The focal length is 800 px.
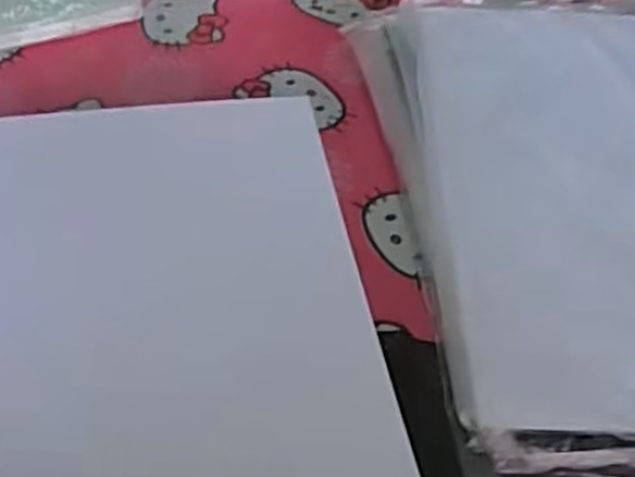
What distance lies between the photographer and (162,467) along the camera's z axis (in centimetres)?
46.4

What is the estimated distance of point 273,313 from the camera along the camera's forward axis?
19.90 inches

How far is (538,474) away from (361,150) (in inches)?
10.72

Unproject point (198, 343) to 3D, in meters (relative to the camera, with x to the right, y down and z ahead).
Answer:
(-0.074, 0.065, 0.492)

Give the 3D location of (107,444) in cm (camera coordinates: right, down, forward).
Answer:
(-12.0, 11.7, 45.4)

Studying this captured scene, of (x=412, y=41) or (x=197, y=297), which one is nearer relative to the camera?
(x=197, y=297)

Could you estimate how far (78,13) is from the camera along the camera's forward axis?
688mm

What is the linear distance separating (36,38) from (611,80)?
47.1 centimetres

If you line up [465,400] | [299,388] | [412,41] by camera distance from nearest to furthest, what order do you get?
[465,400], [299,388], [412,41]

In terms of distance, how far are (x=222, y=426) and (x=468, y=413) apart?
5.76 inches

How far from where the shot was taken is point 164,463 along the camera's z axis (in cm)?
46.5

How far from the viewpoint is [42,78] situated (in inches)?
25.22

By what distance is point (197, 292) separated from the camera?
19.77 inches

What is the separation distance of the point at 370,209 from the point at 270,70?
0.170m

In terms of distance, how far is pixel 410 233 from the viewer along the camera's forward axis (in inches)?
22.11

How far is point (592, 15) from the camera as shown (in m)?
0.678

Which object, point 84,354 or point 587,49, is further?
point 587,49

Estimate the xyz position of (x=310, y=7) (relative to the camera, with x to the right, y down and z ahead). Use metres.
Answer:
(-0.007, -0.214, 0.732)

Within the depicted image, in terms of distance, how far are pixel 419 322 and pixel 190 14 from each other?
36.8 centimetres

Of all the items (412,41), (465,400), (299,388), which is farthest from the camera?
(412,41)

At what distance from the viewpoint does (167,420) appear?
473 millimetres

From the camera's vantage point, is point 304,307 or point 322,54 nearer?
point 304,307

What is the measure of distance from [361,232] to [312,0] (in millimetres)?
280
